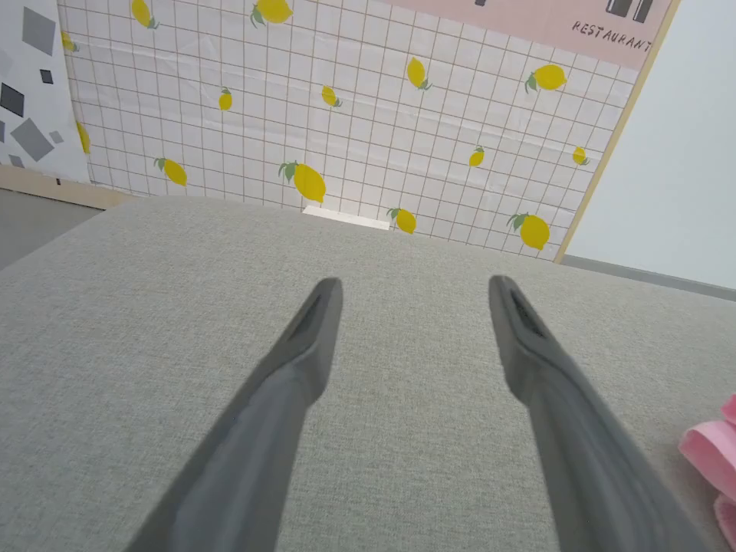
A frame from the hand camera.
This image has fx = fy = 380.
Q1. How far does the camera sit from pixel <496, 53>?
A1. 74.6 centimetres or so.

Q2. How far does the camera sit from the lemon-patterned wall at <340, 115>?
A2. 85.4 centimetres or so.

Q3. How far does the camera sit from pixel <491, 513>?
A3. 19.2 centimetres or so.

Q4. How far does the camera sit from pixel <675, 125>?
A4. 91.2 centimetres or so.

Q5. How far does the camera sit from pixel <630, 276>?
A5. 114.6 centimetres or so.

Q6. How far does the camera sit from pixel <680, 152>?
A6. 94.6 centimetres or so.

